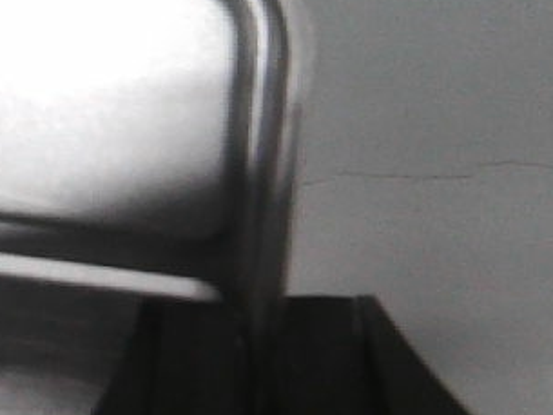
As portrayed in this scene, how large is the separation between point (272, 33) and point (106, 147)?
28mm

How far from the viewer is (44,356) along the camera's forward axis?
0.432ft

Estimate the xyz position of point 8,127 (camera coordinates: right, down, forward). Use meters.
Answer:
(-0.037, -0.011, 0.124)

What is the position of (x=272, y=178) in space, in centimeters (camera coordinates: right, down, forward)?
(0.0, -0.4, 11.9)

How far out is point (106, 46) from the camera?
0.121m

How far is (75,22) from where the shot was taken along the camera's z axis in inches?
4.75

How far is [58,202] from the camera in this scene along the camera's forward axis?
0.413 ft

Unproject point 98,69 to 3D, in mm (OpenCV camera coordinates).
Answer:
(-24, -19, 121)

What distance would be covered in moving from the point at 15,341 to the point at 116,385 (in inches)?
1.52

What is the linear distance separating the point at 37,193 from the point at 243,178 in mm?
29

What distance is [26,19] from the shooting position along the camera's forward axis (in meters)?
0.122

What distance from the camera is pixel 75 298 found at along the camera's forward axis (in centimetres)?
12.6

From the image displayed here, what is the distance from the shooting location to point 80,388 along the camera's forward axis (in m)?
0.134

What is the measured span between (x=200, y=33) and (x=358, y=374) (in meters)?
0.049

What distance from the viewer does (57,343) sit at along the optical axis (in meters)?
0.130

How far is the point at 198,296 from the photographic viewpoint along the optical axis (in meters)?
0.120

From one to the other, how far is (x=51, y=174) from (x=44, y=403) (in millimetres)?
35
